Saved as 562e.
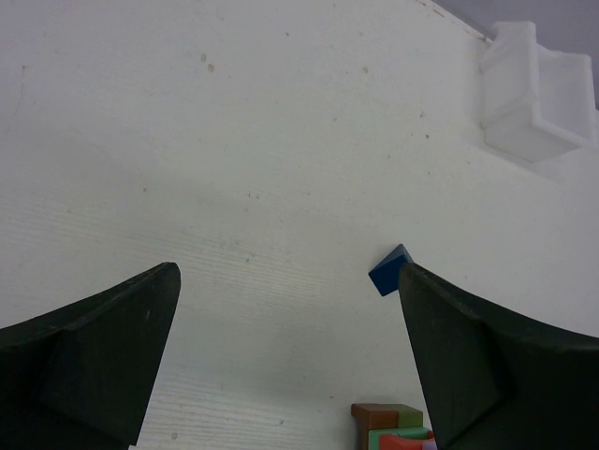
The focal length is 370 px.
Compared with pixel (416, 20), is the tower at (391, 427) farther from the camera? no
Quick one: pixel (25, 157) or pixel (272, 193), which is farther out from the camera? pixel (272, 193)
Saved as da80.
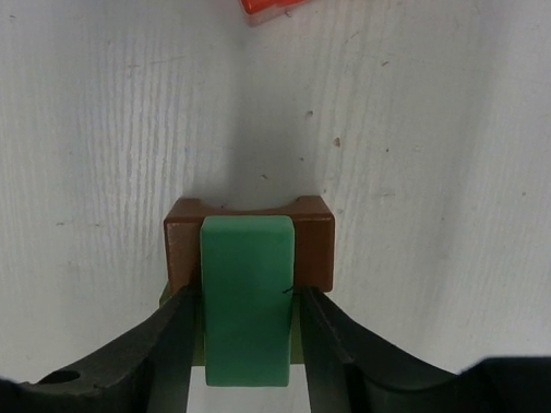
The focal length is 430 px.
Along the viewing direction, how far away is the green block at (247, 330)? about 14.0 centimetres
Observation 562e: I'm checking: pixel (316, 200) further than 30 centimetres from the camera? yes
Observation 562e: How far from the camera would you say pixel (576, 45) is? about 54.9 centimetres
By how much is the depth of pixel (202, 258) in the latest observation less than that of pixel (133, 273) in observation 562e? 14.3 centimetres
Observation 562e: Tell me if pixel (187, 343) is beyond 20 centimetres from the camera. yes
